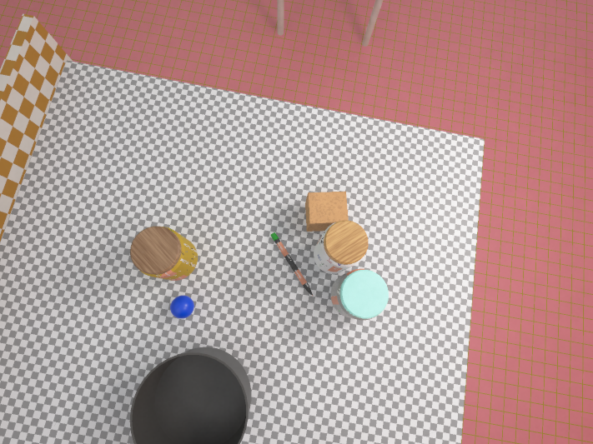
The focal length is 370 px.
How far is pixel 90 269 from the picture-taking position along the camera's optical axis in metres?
0.666

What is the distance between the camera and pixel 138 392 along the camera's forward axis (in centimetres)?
53.8

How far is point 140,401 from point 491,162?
5.062ft

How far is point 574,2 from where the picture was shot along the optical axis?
1745 mm

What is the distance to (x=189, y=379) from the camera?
63.0 centimetres

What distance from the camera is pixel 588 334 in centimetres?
141.3

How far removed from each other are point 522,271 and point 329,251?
125.9 cm

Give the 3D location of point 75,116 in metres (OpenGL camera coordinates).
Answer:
(-0.435, 0.209, -0.728)

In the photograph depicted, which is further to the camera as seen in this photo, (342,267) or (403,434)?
(403,434)

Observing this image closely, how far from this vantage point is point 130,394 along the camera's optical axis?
62.4 cm

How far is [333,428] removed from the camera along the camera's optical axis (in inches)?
24.65

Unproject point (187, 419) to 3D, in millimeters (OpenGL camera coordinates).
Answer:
(-183, -331, -616)

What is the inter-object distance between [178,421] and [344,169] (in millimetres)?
539

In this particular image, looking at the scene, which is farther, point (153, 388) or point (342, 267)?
point (153, 388)

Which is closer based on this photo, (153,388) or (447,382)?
(153,388)

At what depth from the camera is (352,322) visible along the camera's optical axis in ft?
2.182

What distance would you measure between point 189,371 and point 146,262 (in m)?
0.214
